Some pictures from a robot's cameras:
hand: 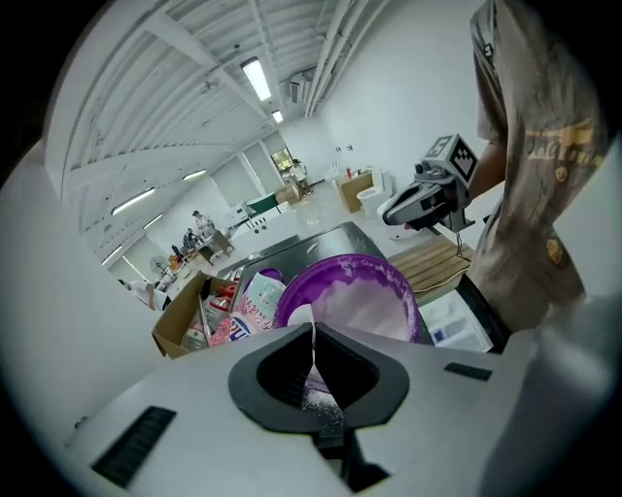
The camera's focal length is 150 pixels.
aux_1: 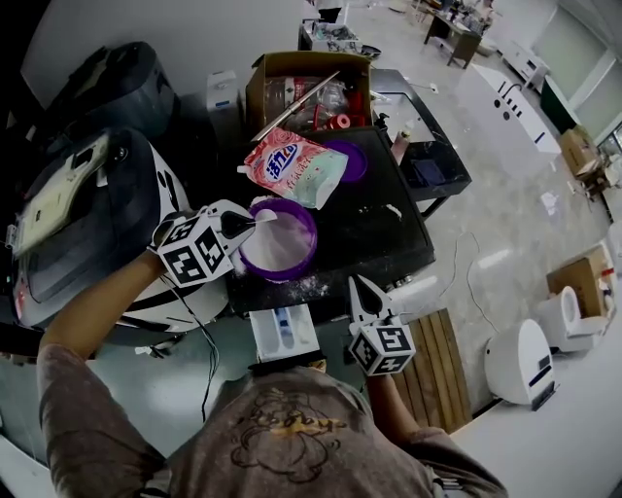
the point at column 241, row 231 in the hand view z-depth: 3.18 m.
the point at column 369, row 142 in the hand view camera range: 2.22 m.
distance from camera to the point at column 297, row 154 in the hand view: 4.46 m.
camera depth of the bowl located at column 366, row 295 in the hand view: 0.18 m.
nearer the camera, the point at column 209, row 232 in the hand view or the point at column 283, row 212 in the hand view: The point at column 283, row 212 in the hand view.
